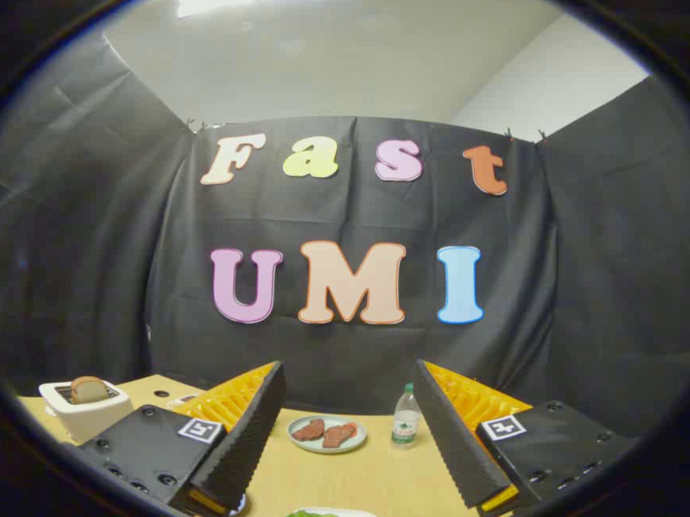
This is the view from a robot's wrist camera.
nearest to cam (the spot at pixel (548,367)|the spot at pixel (153,212))	The spot at pixel (548,367)
closer one (the spot at pixel (168,390), the spot at pixel (204,105))	The spot at pixel (168,390)
the spot at pixel (163,219) distance from viewpoint	105.2 centimetres
range to the spot at pixel (453,132)	106.6 centimetres
the spot at pixel (449,364) z-depth	79.7 centimetres
